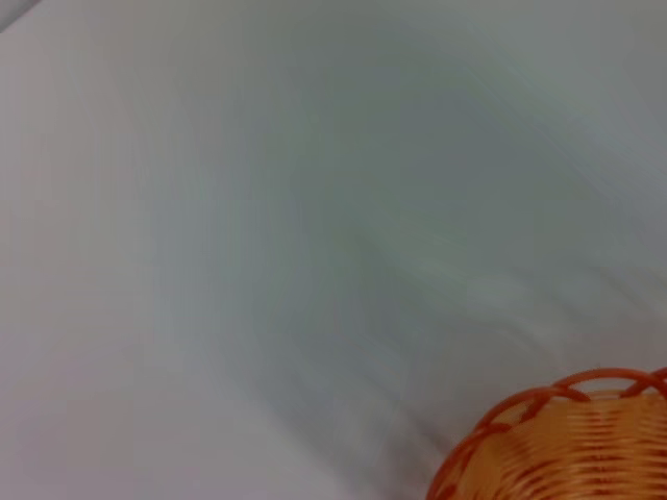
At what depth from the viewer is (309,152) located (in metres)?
0.271

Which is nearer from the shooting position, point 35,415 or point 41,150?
point 35,415

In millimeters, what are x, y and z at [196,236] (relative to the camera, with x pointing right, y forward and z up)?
(-53, 257, 7)

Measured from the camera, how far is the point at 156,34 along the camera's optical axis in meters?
0.286

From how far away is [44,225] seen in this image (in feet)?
0.842

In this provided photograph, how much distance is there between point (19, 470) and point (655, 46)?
12.65 inches

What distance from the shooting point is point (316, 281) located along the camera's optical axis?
253mm

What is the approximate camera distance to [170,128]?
272mm

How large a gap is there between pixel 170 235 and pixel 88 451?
0.086m

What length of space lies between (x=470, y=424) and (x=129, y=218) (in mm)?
156

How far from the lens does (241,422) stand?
0.235 meters

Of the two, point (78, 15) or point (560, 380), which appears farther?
point (78, 15)

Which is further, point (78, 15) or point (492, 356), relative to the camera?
point (78, 15)

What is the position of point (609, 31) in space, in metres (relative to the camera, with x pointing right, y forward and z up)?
(0.132, 0.298, 0.103)

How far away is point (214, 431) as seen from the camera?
0.768ft

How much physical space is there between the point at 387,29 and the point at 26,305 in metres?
0.194

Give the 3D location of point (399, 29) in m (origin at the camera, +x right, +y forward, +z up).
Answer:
(0.034, 0.293, 0.103)

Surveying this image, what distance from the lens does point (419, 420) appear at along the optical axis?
238mm

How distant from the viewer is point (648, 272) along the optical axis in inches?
10.29

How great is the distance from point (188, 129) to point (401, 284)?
11.2 cm

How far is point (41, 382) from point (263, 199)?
10.9 centimetres
